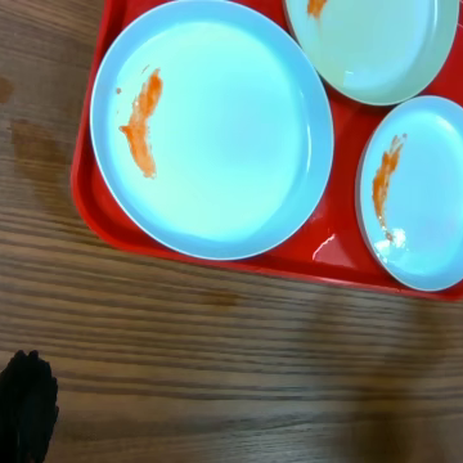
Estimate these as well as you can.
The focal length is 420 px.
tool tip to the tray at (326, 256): 275 mm.
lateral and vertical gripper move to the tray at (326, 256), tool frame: 56 mm right, 106 mm down.
